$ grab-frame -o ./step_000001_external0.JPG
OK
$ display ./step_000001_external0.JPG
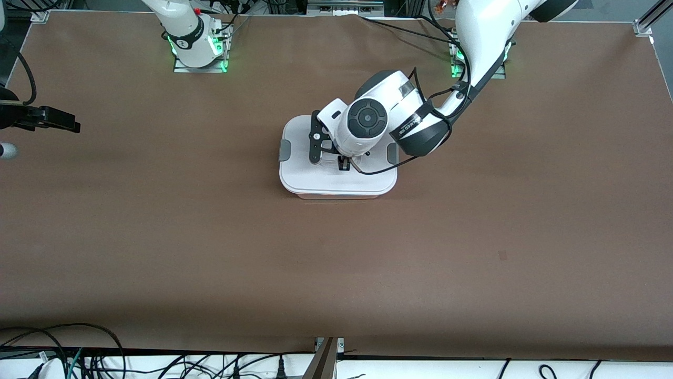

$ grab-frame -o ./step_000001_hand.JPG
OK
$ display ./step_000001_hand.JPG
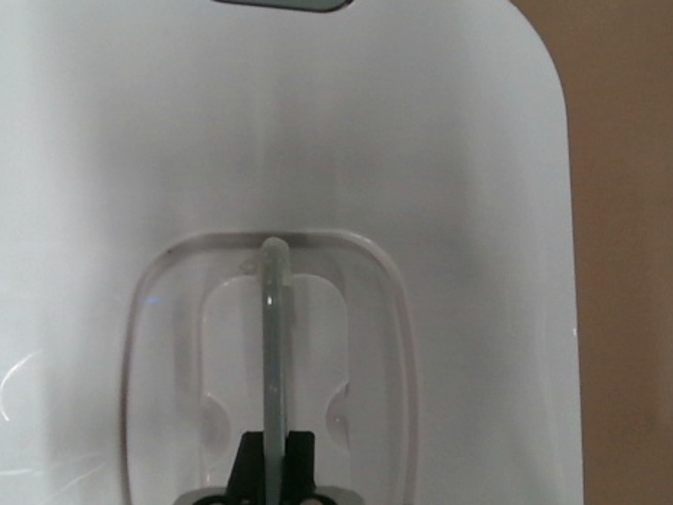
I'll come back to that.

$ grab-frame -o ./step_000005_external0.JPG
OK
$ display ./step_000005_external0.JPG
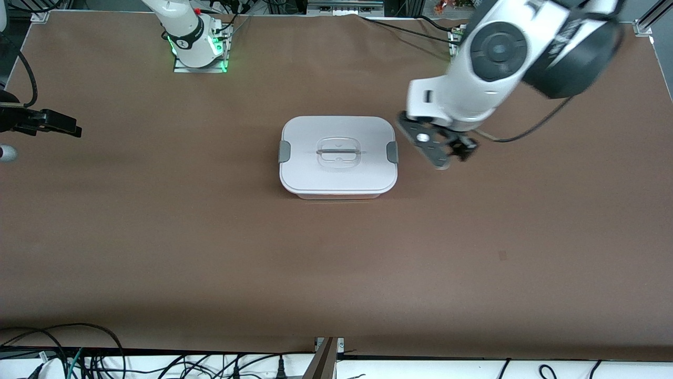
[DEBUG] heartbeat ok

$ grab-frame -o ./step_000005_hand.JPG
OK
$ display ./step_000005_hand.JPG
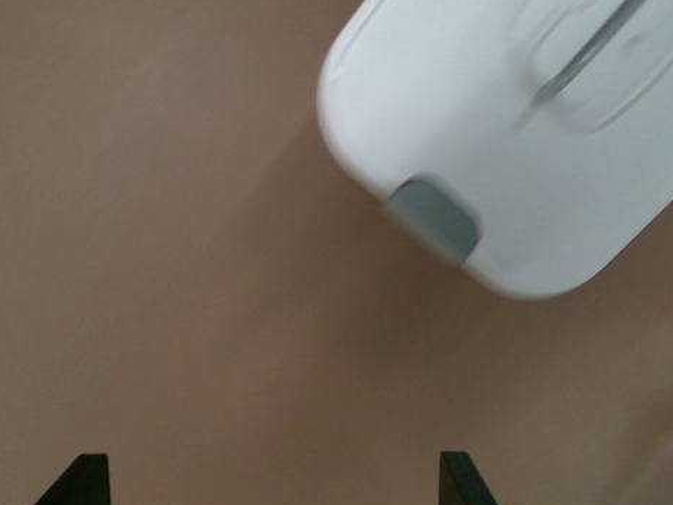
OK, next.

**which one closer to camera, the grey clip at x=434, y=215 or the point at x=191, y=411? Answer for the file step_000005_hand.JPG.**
the grey clip at x=434, y=215

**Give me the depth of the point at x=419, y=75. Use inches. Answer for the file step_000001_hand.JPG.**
8.7 inches

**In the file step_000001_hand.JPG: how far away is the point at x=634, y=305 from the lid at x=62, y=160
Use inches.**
15.6 inches

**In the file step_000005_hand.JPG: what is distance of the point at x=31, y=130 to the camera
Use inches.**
17.5 inches

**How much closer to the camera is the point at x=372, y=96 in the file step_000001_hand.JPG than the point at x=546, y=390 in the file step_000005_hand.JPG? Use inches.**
14.8 inches

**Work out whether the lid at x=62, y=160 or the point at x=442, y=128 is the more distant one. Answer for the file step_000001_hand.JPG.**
the point at x=442, y=128

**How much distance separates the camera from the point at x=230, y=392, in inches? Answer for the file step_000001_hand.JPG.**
7.6 inches

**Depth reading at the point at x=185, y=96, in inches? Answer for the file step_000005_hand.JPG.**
17.9 inches

